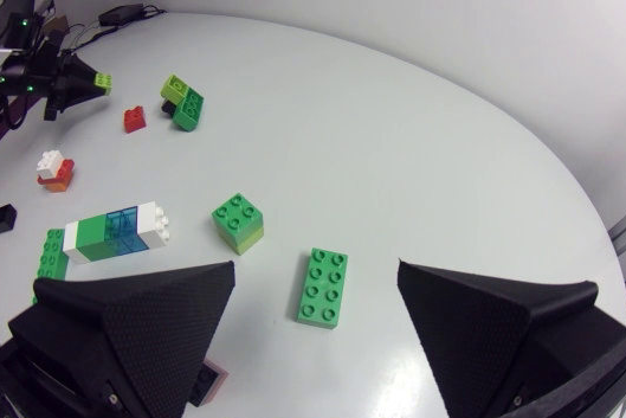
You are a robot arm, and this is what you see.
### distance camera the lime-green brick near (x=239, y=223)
about 20.7 cm

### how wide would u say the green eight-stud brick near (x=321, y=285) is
about 3.1 cm

